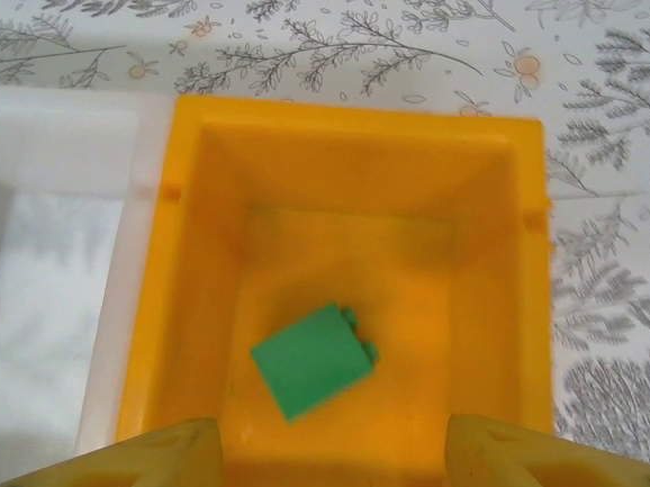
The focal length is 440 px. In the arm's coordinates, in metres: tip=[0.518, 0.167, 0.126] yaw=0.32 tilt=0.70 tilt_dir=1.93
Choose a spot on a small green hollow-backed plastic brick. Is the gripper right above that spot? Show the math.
Small green hollow-backed plastic brick: at (314, 359)
Where the gripper would land: (340, 410)
Offset right in the picture ≈ -0.008 m
Offset up in the picture ≈ 0.020 m
Picture right, in the arm's axes = (cos(yaw), sin(yaw)) = (cos(0.32), sin(0.32)) = (0.949, 0.315)
Picture up, in the arm's axes = (-sin(yaw), cos(yaw)) = (-0.315, 0.949)
Move = offset right × picture right + offset up × picture up = -0.008 × (0.949, 0.315) + 0.020 × (-0.315, 0.949) = (-0.014, 0.016) m
New position = tip + move = (0.518, 0.167) + (-0.014, 0.016) = (0.504, 0.183) m
Distance to move = √((-0.014)² + 0.016²) = 0.021 m
Lined up (within 0.02 m)? 0.021 ≥ 0.02, so no
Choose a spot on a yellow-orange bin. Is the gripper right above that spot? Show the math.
Yellow-orange bin: at (404, 218)
Where the gripper would land: (340, 410)
Offset right in the picture ≈ 0.033 m
Offset up in the picture ≈ 0.087 m
Picture right, in the arm's axes = (cos(yaw), sin(yaw)) = (cos(0.32), sin(0.32)) = (0.949, 0.315)
Picture up, in the arm's axes = (-sin(yaw), cos(yaw)) = (-0.315, 0.949)
Move = offset right × picture right + offset up × picture up = 0.033 × (0.949, 0.315) + 0.087 × (-0.315, 0.949) = (0.004, 0.093) m
New position = tip + move = (0.518, 0.167) + (0.004, 0.093) = (0.522, 0.260) m
Distance to move = √(0.004² + 0.093²) = 0.093 m
Lined up (within 0.02 m)? 0.093 ≥ 0.02, so no
